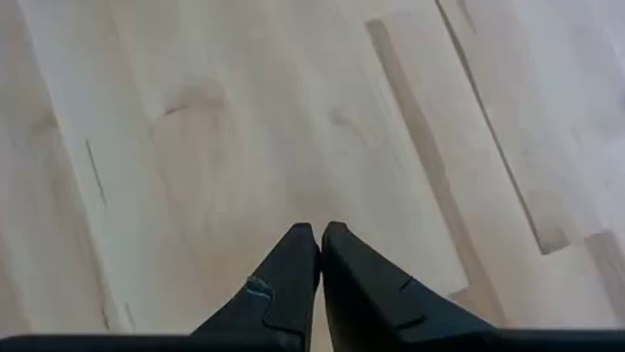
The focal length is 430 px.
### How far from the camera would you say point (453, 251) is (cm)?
Looks like 23.7 cm.

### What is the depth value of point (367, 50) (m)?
Maybe 0.245 m.

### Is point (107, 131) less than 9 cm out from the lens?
no

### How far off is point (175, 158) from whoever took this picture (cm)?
The depth is 22.7 cm.

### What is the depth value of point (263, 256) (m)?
Around 0.227 m.

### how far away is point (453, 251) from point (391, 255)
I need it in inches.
Estimated: 1.3 in.

